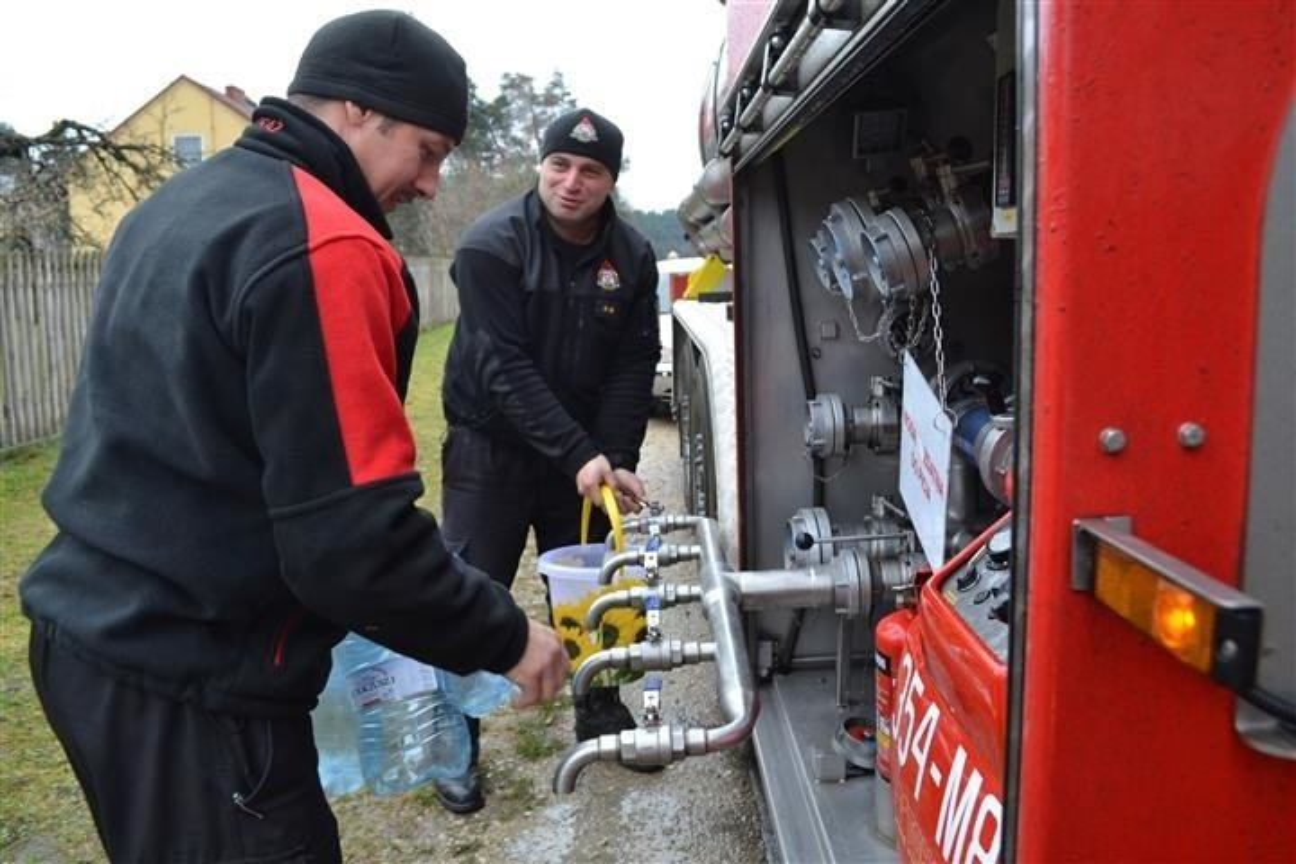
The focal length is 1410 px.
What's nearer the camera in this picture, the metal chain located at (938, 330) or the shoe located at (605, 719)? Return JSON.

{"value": "metal chain"}

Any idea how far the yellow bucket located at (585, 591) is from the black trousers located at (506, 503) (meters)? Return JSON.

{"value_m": 0.44}

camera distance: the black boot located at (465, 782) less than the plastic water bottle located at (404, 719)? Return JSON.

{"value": false}

